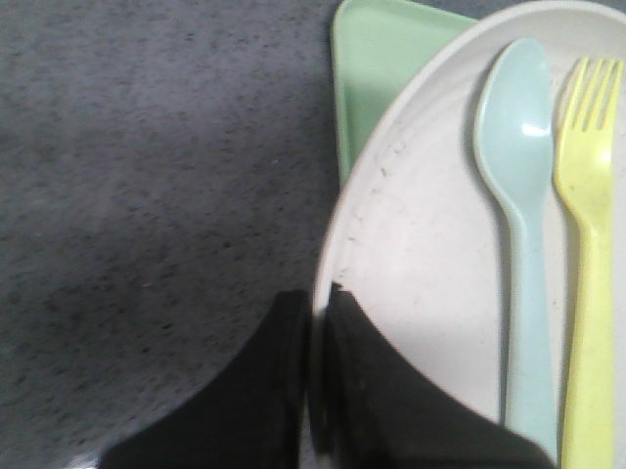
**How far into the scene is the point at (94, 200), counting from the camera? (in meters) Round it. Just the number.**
0.22

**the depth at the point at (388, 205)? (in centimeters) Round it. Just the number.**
14

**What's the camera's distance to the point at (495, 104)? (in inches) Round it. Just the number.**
6

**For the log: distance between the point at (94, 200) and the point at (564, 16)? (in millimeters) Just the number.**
200

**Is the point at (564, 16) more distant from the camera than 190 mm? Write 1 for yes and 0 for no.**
0

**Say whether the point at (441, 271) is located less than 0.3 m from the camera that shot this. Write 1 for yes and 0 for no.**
1

